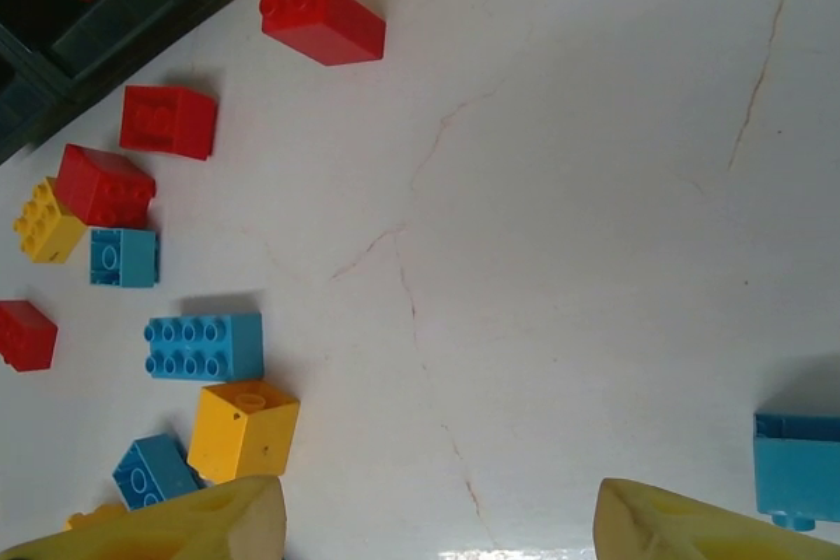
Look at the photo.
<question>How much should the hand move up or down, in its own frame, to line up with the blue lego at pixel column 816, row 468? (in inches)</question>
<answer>0.8 down</answer>
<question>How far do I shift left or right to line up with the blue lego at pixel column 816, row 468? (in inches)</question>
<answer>3.6 right</answer>
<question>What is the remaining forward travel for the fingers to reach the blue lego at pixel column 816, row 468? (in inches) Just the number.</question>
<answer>1.2</answer>
